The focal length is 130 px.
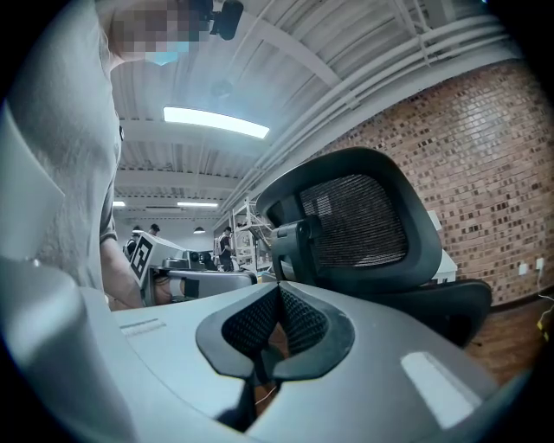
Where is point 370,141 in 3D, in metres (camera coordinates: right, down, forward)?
(1.084, -0.925, 1.217)

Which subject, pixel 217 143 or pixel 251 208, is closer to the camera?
pixel 217 143

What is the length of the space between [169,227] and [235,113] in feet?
14.699

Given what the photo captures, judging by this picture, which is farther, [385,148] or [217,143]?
[217,143]

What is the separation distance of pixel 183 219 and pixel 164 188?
1.398 metres

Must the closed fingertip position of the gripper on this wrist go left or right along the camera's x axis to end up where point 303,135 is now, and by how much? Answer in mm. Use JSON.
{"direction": "right", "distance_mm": 381}

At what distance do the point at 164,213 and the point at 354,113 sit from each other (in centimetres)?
583.0

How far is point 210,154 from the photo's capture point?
94.21 inches

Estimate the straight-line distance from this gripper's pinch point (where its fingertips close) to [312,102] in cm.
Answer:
233.6

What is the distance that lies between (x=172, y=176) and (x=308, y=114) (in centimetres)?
326.8

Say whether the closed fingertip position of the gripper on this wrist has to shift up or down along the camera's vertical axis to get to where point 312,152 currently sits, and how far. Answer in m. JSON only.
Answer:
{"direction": "up", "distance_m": 1.132}

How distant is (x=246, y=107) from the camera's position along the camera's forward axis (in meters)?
1.499

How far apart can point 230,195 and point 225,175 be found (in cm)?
67.1

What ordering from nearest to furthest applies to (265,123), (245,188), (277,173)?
(265,123) < (277,173) < (245,188)

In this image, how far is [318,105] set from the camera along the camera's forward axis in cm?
122.0

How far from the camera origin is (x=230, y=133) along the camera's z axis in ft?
5.930

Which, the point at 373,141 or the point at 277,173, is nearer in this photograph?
the point at 373,141

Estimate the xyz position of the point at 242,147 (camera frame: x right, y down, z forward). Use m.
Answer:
(-0.629, -1.287, 2.109)

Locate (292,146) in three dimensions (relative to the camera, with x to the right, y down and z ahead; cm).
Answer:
(22.6, -118.3, 194.4)

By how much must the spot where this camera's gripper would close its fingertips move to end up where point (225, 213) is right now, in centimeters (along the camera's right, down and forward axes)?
(-201.7, -30.3, 470.4)

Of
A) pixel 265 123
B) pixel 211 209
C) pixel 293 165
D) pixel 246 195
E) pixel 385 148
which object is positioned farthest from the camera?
pixel 211 209

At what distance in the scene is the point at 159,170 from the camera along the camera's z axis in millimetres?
2438

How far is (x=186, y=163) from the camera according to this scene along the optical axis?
2.483 meters

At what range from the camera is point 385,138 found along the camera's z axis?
1065mm

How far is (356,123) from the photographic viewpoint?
4.279ft

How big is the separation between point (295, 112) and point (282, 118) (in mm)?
237

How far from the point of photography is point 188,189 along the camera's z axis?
3.653 meters
